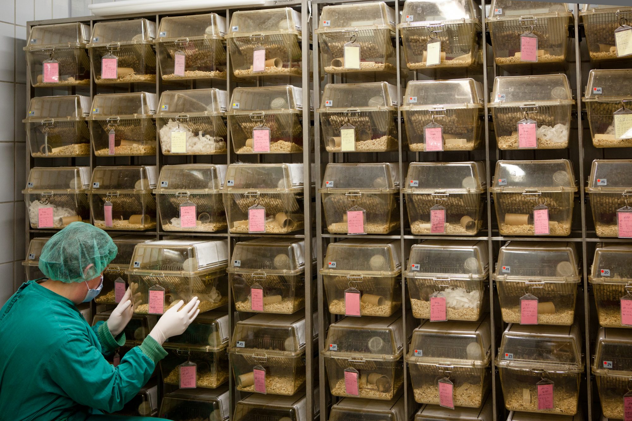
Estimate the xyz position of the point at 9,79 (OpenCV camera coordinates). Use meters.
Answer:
(-2.01, -0.86, 3.80)

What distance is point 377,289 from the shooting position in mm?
3170

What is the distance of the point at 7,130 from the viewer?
3795mm

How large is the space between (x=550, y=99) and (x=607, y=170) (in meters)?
0.44

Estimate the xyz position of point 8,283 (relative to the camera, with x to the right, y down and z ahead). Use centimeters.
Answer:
(-202, 48, 380)

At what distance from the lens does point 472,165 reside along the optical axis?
9.86ft

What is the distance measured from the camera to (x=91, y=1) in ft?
14.0

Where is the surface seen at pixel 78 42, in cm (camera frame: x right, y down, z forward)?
(-149, -105, 364)

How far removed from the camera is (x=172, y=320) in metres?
2.82

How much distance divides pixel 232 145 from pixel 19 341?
1.69 meters

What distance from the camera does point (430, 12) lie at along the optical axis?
3.03 m

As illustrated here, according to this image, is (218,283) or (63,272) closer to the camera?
(63,272)

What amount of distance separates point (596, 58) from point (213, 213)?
7.19ft

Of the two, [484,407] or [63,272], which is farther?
[484,407]

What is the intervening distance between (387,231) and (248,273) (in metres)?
0.82

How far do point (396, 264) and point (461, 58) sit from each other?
3.73 feet

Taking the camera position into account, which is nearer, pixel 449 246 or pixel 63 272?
pixel 63 272

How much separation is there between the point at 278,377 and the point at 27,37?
8.81 feet

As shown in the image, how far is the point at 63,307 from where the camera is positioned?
95.3 inches

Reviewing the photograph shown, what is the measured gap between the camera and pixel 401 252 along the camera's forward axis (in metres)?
3.22

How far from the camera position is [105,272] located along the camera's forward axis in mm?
3566
